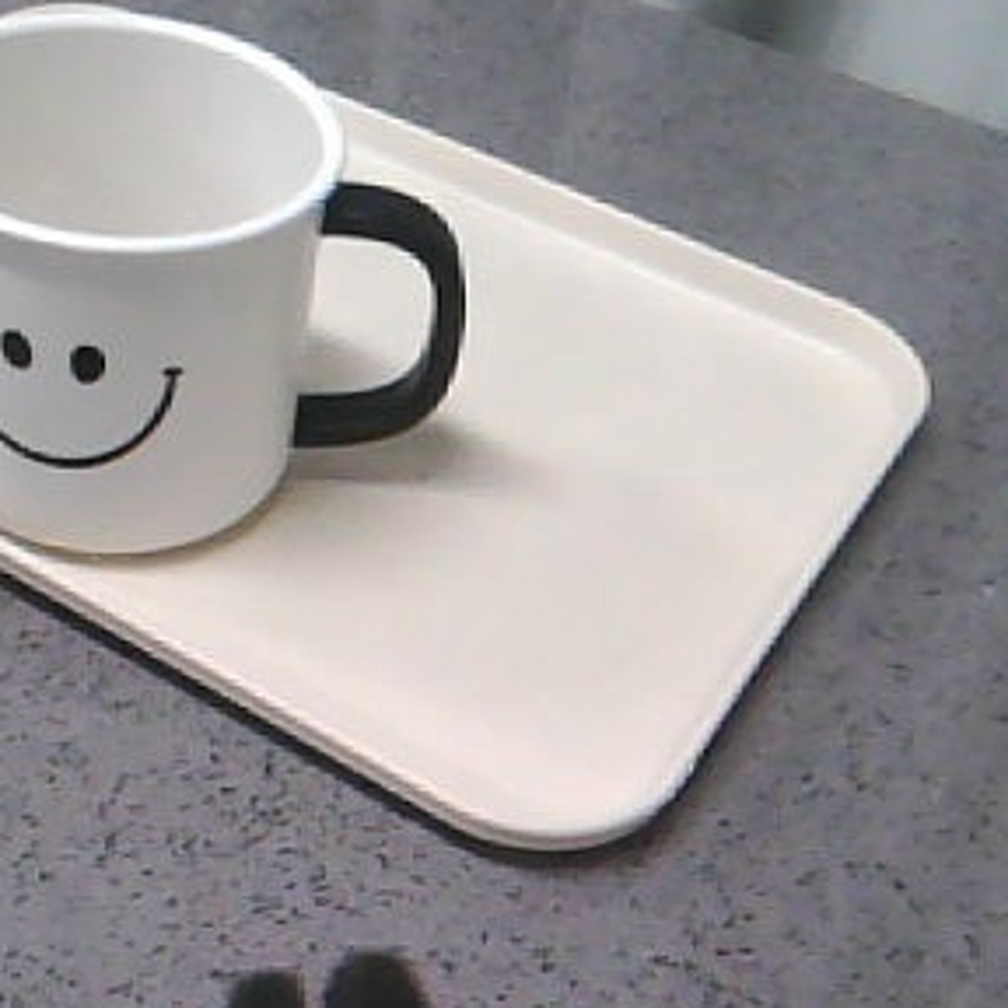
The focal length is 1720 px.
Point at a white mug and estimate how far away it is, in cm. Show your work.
Pixel: (120, 176)
Edge pixels: (141, 14), (220, 526)
Size in pixels = √((220 − 141)² + (526 − 14)²) = 518 px
Physical size ≈ 11.4 cm
Distance = focal length × physical size ÷ size in pixels = 1720 × 11.4 ÷ 518 = 37.9 cm
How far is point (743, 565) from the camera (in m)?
0.409
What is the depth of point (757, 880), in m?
0.346
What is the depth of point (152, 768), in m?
0.350
